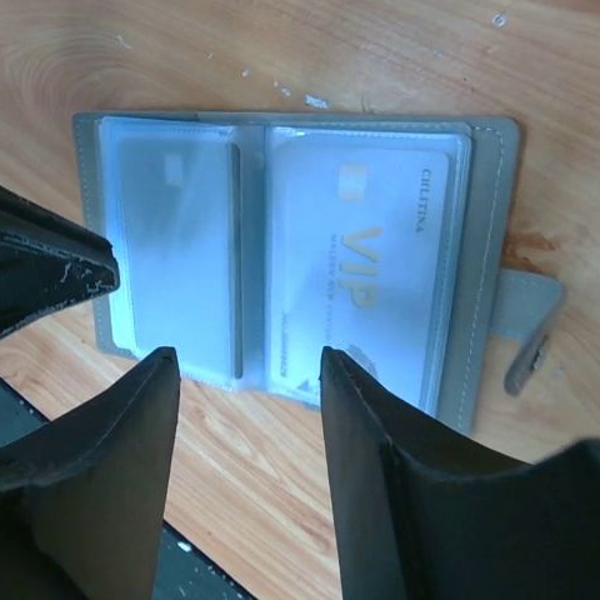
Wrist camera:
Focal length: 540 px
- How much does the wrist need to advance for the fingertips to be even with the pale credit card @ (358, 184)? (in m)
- Approximately 0.047 metres.
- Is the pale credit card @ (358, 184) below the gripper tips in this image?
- No.
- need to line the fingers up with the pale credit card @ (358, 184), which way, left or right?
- The pale credit card @ (358, 184)? right.
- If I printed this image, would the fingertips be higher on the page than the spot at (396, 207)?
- No.
